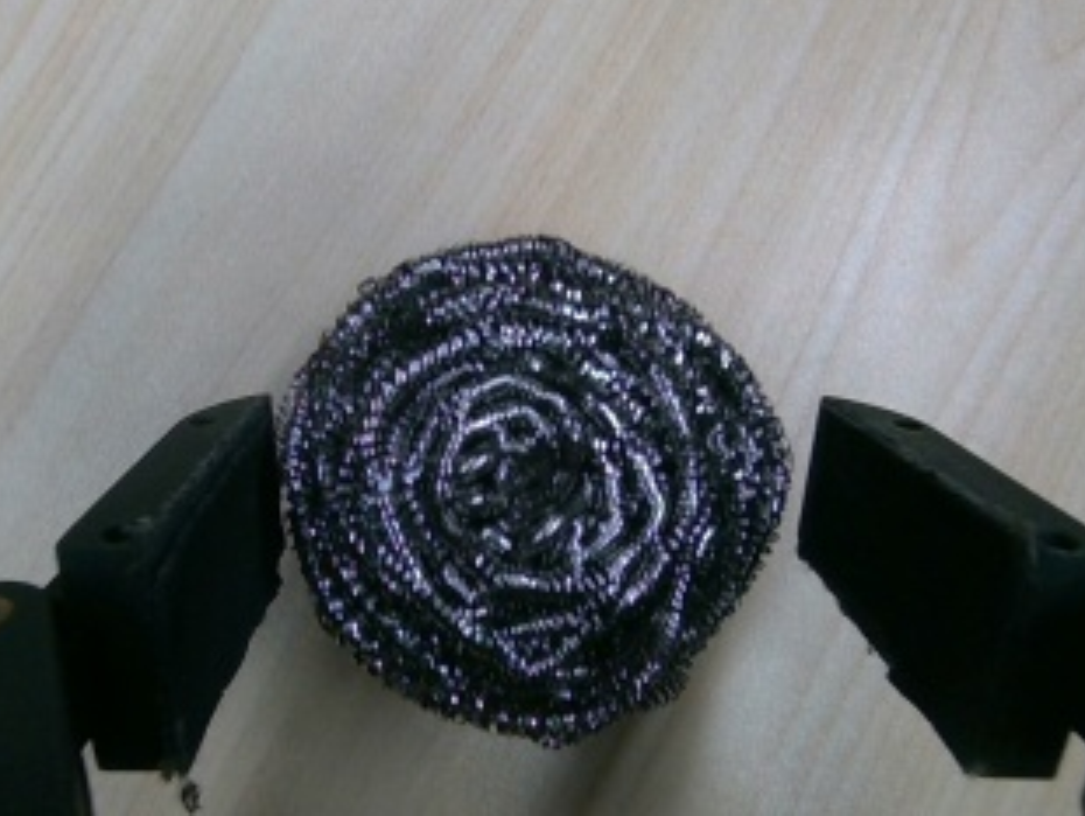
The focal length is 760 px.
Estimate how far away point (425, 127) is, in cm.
12.4
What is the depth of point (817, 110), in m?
0.13
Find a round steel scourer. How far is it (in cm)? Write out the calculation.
Pixel: (533, 453)
Edges: (318, 349), (722, 614)
Size in the image = √((722 - 318)² + (614 - 349)²) = 483 px
True size ≈ 5.4 cm
Depth = focal length × true size / size in the image = 760 × 5.4 / 483 = 8.5 cm
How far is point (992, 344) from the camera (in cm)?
12.4
